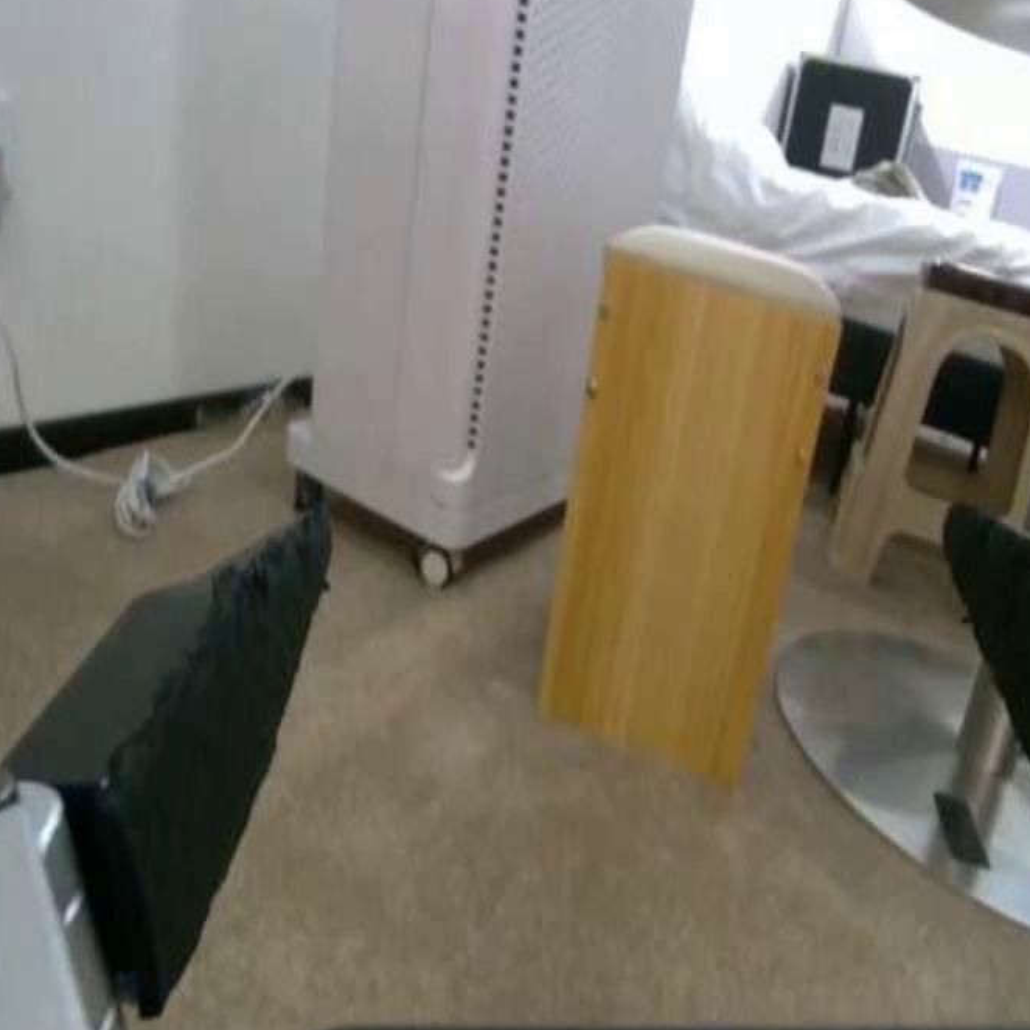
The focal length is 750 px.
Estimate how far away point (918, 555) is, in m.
1.65
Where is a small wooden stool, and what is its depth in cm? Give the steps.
Pixel: (690, 488)
Opposite edges: (571, 481), (799, 527)
Size in pixels = √((799 - 571)² + (527 - 481)²) = 233 px
Real size ≈ 23.9 cm
Depth = focal length × real size / size in pixels = 750 × 23.9 / 233 = 76.9 cm
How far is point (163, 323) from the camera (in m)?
1.19
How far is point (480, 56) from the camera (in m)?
0.89
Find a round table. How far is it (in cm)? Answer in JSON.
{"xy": [953, 755], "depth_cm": 96.5}
